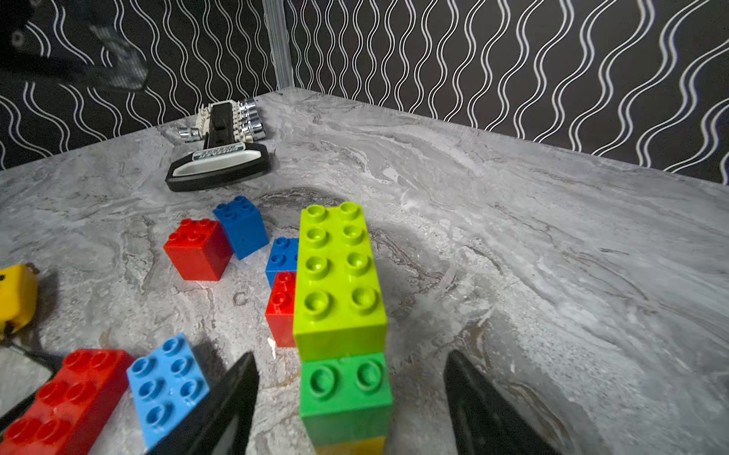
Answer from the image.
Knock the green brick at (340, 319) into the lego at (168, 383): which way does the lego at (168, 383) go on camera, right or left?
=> left
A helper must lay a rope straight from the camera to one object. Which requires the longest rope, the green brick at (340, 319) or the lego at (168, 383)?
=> the lego
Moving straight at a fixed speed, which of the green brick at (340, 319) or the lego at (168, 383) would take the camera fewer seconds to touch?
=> the green brick
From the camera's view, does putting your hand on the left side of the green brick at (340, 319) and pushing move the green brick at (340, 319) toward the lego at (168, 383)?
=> no
